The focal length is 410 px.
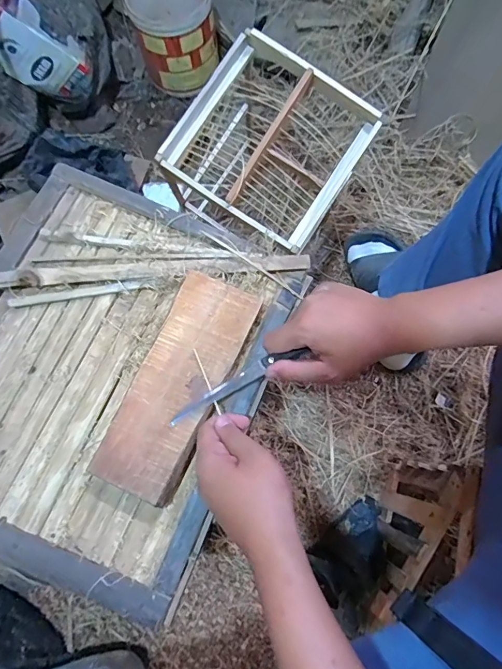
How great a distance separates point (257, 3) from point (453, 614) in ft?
3.956

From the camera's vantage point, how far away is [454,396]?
77.9 cm

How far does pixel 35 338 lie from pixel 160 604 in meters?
0.300

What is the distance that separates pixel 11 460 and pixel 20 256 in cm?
22.4

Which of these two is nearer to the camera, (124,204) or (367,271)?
(124,204)

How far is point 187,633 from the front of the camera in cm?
69.5

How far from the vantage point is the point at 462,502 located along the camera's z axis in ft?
1.698

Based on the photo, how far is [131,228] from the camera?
50.1 cm

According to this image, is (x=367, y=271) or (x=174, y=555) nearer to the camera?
(x=174, y=555)

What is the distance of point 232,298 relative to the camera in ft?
1.486

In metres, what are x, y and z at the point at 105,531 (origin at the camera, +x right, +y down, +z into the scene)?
(-0.143, 0.194, 0.419)

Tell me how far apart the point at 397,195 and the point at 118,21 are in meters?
0.842

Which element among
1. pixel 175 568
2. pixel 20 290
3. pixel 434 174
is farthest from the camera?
pixel 434 174

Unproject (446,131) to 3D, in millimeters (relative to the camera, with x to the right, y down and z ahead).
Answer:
(374, -389, 774)

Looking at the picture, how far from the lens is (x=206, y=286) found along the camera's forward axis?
454 millimetres

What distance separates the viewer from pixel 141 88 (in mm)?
1001

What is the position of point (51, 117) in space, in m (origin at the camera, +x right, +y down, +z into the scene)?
(-0.468, -0.512, 0.967)

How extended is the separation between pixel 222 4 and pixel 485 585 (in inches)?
48.15

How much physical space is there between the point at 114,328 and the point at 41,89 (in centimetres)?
74.1

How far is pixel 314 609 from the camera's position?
11.35 inches

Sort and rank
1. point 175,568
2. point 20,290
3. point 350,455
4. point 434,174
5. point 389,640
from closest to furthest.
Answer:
point 389,640, point 175,568, point 20,290, point 350,455, point 434,174

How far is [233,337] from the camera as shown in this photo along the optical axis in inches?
17.27

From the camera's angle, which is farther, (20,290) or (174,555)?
(20,290)
